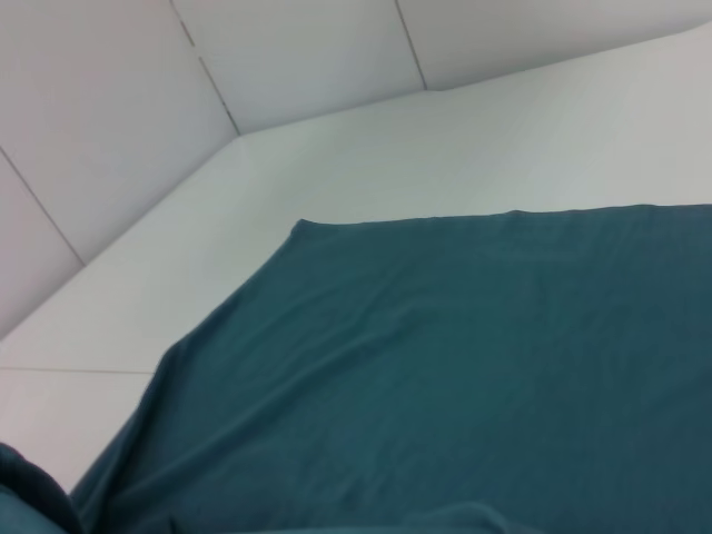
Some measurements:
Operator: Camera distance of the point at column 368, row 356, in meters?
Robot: Around 0.517 m.
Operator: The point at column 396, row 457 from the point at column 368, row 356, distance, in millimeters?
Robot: Around 112 mm.
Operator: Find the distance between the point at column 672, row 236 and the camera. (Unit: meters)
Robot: Around 0.489 m.
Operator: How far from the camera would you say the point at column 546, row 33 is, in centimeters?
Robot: Around 86.6 cm.
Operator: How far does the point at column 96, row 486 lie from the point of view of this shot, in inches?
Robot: Around 20.0 in.
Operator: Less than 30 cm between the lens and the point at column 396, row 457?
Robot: No.
